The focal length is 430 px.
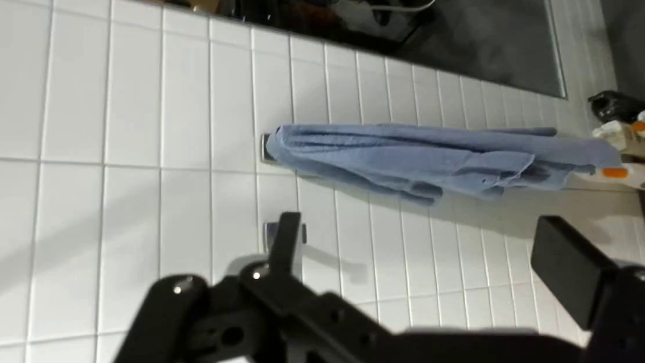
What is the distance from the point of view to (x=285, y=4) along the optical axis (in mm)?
2038

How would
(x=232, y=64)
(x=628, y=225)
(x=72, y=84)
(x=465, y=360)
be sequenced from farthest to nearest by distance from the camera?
(x=628, y=225) → (x=232, y=64) → (x=72, y=84) → (x=465, y=360)

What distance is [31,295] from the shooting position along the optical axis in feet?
1.869

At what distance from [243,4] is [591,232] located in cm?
156.1

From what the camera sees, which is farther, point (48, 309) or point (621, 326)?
point (48, 309)

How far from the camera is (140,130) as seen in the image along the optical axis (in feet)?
2.216

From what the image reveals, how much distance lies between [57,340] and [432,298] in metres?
0.672

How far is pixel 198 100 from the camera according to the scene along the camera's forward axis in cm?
73.1

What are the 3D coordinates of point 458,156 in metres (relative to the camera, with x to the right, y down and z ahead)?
(0.256, -0.047, 0.795)

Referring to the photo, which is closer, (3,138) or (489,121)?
(3,138)

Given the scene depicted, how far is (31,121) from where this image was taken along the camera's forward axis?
0.609 metres

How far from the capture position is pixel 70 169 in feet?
2.030

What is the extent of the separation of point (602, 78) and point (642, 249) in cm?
60.5

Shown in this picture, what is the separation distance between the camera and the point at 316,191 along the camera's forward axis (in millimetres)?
809

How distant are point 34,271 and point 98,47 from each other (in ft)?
1.112

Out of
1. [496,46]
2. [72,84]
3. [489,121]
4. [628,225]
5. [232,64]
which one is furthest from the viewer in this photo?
[496,46]

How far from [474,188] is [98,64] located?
0.696 metres

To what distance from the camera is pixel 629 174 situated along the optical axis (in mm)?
1269

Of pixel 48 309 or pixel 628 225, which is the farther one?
pixel 628 225

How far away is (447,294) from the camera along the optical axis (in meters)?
0.928

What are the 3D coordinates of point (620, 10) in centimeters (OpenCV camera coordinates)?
(106.3, -61.2, 148.3)

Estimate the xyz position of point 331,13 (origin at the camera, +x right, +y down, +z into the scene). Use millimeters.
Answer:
(52, -922, 2337)

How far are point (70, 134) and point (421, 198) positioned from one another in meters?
0.642
